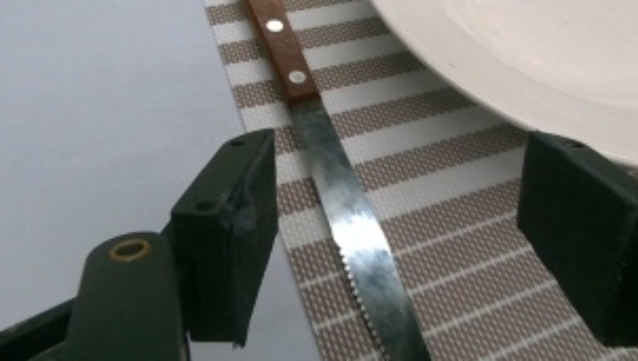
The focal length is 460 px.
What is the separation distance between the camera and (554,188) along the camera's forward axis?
0.289 ft

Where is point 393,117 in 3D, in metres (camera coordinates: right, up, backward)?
(0.029, 0.024, -0.173)

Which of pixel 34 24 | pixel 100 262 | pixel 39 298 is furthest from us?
pixel 34 24

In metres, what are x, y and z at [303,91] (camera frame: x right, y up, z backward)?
(-0.005, 0.032, -0.163)

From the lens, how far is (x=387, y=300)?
0.457ft

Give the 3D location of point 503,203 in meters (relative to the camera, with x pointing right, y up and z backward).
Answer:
(0.066, -0.008, -0.159)

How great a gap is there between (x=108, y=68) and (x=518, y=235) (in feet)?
0.53

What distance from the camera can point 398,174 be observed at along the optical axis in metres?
0.16

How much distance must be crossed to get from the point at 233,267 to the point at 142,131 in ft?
0.35

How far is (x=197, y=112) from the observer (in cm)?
17.1

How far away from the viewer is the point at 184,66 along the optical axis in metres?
0.18

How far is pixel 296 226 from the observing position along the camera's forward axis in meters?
0.15

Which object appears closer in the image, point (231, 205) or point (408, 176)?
point (231, 205)

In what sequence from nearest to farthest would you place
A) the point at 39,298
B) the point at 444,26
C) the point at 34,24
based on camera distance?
the point at 39,298 < the point at 444,26 < the point at 34,24

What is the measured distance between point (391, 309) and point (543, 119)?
74mm

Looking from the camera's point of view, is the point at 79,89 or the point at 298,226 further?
the point at 79,89

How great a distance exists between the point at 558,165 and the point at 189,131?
4.86 inches

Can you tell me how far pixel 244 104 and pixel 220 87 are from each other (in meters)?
0.01

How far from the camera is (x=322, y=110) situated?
6.51 inches

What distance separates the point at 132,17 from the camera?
0.19 meters

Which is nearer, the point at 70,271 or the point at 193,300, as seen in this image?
the point at 193,300

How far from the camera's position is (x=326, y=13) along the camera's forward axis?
198 millimetres

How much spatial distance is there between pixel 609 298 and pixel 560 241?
16 millimetres
